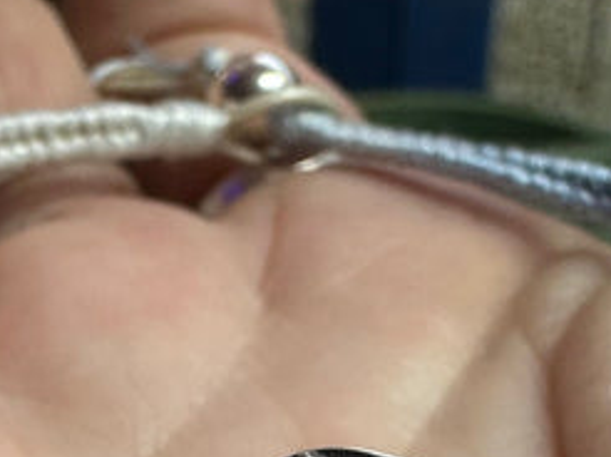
(1) Which is closest to the camera between the point at (214, 31) and the point at (299, 413)?
Solution: The point at (299, 413) is nearer the lens.
(2) Any idea how far the silver clasp at (227, 93) is from the point at (485, 78)?
Solution: My estimate is 2.6 in.
(3) In terms of distance from the camera, does the point at (485, 78) exceed the silver clasp? Reply YES or NO.
Solution: YES
(4) What's the range from the camera to the point at (413, 204)?
Solution: Approximately 5.9 in.
(5) Based on this photo, what's the distance between the point at (413, 204) and the point at (299, 413)?
Solution: That's roughly 0.9 in.
